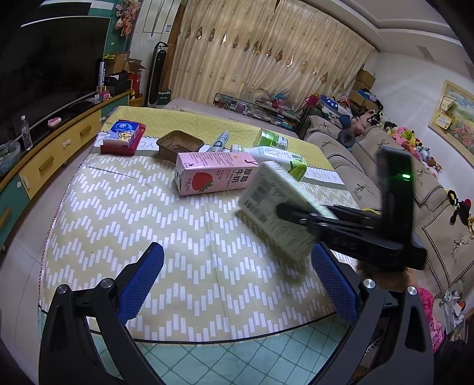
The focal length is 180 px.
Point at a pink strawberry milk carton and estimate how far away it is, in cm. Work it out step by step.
Position in the image: (213, 173)
Endpoints: (214, 151), (217, 191)
Apparent size = √((217 − 214)² + (191 − 151)²) = 40 px
Actual size ≈ 5.9 cm
Depth = focal length × actual size ÷ apparent size = 180 × 5.9 ÷ 40 = 26.6 cm
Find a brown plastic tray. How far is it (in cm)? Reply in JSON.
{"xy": [179, 145], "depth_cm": 33.2}
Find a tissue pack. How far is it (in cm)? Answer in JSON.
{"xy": [124, 133], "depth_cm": 26.6}
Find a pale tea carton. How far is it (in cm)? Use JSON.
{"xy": [266, 197], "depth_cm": 22.4}
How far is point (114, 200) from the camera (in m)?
0.204
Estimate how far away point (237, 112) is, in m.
2.329
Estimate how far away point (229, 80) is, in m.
2.407
